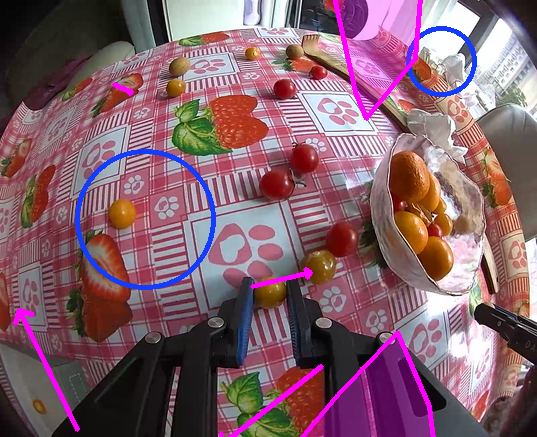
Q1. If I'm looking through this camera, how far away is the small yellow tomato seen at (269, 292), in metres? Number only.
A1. 0.109

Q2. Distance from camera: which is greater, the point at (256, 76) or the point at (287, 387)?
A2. point at (256, 76)

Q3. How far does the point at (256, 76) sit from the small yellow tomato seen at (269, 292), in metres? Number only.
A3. 0.230

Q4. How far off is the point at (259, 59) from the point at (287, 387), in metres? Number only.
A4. 0.350

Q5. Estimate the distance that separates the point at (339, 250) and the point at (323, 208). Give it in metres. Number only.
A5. 0.037

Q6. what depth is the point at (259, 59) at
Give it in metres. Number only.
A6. 0.209

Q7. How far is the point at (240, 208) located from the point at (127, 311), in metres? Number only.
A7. 0.113

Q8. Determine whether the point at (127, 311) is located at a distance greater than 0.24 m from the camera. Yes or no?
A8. no

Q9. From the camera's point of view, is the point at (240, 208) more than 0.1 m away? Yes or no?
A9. yes

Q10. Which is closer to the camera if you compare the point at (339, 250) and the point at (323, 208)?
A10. point at (339, 250)

